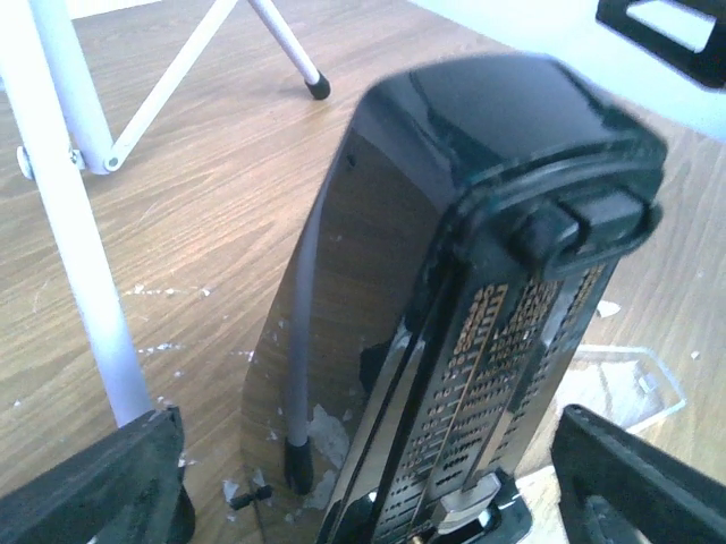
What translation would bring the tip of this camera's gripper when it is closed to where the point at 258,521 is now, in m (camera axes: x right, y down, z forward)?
(-0.046, 0.074, 0.100)

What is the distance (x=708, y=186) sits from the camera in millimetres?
418

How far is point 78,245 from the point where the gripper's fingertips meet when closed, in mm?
118

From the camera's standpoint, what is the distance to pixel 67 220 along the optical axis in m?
0.145

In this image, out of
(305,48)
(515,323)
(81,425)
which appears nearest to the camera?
(515,323)

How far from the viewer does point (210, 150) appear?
1.169 ft

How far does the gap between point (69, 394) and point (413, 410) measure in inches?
8.40

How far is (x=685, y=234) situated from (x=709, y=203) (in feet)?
0.214

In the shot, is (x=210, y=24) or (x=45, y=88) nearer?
(x=45, y=88)

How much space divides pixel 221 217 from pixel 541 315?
276 millimetres

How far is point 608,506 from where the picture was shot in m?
0.077

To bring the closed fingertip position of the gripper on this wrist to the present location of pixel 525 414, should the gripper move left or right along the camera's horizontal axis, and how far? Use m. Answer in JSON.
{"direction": "right", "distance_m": 0.038}

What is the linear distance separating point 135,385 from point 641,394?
27.1 cm

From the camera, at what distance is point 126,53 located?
436mm

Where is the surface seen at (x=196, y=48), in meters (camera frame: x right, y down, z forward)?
(-0.102, -0.142, 0.273)

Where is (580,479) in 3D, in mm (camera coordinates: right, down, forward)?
(42, 39, 84)

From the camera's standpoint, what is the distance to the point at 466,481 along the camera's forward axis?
116 millimetres

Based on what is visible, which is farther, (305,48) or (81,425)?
(305,48)

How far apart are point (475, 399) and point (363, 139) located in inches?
2.07

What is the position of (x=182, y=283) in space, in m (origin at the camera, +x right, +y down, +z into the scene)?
(-0.110, 0.004, 0.271)

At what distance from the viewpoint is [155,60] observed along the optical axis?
43.5 centimetres

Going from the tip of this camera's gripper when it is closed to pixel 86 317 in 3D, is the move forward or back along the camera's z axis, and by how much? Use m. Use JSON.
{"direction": "forward", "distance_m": 0.058}

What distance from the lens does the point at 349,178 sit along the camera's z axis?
0.068m

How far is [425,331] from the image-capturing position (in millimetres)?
65

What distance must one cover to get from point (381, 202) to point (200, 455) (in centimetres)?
19.3

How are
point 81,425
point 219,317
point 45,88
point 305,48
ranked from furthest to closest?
point 305,48
point 219,317
point 81,425
point 45,88

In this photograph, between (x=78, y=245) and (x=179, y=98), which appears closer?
(x=78, y=245)
